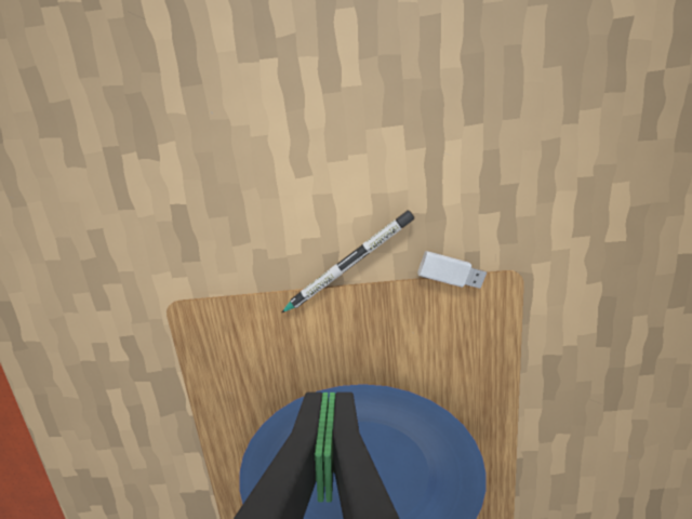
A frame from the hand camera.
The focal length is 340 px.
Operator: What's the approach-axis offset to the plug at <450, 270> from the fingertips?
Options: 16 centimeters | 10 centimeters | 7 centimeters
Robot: 10 centimeters
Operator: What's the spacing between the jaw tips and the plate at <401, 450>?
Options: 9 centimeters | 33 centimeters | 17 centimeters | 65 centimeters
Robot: 17 centimeters
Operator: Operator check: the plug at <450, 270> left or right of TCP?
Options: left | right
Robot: right
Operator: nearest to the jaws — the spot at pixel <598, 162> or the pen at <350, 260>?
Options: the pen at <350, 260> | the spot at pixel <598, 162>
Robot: the pen at <350, 260>
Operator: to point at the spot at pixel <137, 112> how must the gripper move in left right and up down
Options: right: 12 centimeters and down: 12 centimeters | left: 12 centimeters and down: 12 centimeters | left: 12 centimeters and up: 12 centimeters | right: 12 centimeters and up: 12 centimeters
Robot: left: 12 centimeters and up: 12 centimeters
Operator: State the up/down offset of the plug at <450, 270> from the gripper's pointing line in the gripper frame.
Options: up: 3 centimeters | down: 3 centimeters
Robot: up: 3 centimeters
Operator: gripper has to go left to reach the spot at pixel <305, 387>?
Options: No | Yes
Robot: Yes
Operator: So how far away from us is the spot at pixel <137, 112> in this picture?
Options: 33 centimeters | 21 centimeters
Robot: 21 centimeters
